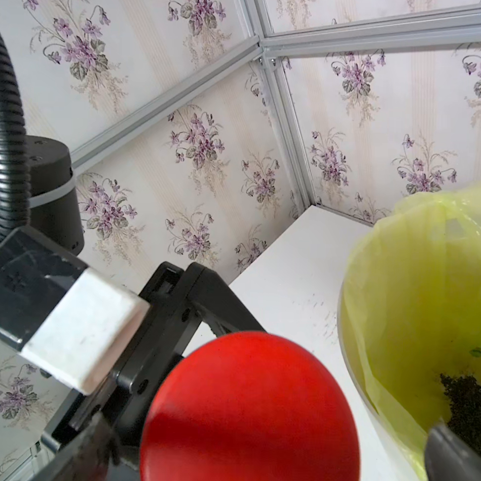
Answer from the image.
For the fingers to point straight at the red cap at pixel [249, 456], how much horizontal and vertical travel is needed? Report lengths in inches. Answer: Left by 0.2 inches, down by 0.3 inches
